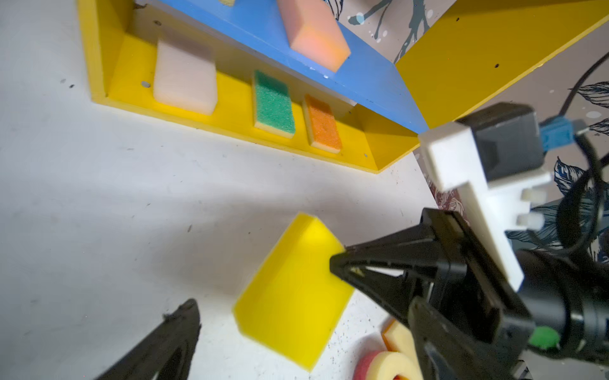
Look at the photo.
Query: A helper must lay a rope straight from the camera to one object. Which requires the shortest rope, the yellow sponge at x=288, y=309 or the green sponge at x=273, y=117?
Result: the yellow sponge
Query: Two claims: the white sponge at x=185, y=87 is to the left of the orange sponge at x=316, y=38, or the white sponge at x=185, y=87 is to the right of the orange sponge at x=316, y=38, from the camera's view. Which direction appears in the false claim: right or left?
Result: right
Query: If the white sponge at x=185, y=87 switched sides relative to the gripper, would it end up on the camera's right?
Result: yes
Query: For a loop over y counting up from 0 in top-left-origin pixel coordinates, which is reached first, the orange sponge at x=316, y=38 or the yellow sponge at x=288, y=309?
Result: the orange sponge
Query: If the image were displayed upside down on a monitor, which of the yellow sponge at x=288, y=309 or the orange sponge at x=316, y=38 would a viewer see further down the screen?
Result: the orange sponge
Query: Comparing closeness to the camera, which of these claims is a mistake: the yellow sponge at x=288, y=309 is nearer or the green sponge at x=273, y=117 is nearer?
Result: the green sponge is nearer
